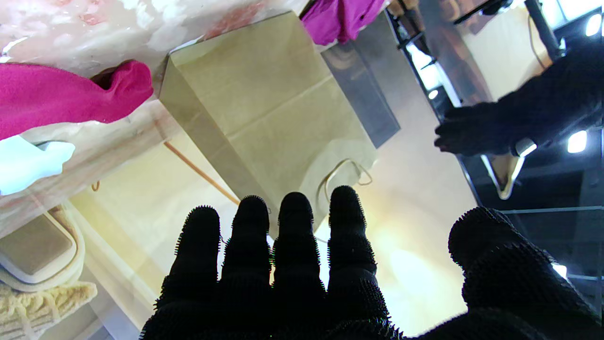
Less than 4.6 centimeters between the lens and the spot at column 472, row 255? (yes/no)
no

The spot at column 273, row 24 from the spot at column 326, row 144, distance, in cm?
18.4 centimeters

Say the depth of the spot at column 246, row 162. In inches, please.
12.0 inches

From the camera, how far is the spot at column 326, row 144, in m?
0.377 meters

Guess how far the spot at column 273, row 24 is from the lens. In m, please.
0.363 meters

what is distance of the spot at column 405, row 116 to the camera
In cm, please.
103.9 centimeters

